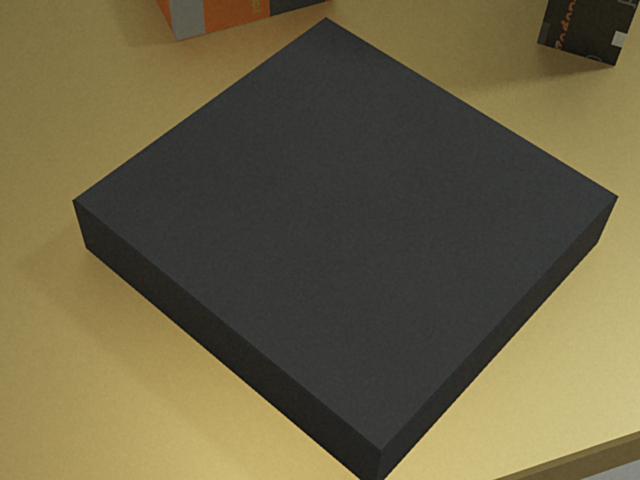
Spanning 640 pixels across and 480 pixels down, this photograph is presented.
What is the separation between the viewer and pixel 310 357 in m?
0.326

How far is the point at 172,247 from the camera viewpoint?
13.86 inches

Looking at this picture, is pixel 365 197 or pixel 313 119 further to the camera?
pixel 313 119

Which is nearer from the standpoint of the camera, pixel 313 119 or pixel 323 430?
pixel 323 430

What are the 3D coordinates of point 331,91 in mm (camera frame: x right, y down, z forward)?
(5, -63, 403)

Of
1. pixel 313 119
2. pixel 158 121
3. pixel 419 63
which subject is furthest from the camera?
pixel 419 63

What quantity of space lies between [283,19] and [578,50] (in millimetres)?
148

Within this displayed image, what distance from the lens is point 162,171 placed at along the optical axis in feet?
1.227

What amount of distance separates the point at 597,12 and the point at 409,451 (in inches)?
9.19

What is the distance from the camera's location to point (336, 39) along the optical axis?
423 mm

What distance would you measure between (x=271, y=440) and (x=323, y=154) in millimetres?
116

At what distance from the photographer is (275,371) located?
0.326 metres

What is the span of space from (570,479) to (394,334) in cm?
9.5

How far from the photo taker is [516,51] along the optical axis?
470 millimetres

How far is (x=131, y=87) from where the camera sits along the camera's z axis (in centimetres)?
44.7

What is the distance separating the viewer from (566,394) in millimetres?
357

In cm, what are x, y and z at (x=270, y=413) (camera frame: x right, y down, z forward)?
(-1.8, 6.4, 34.9)
